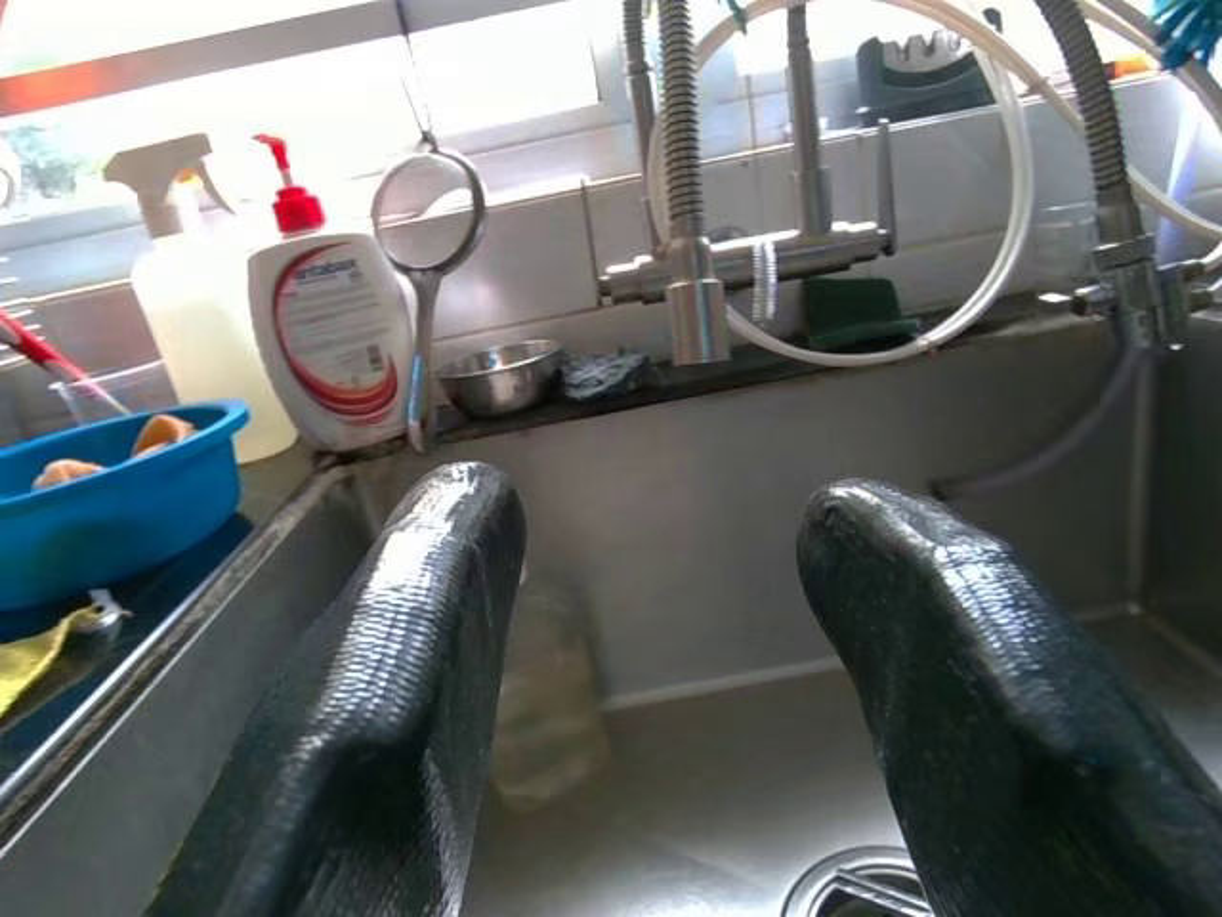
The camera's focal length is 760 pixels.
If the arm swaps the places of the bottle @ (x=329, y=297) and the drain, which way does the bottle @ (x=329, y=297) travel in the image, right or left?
Right.
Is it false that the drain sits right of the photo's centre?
No.
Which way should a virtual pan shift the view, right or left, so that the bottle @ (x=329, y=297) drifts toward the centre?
Left.
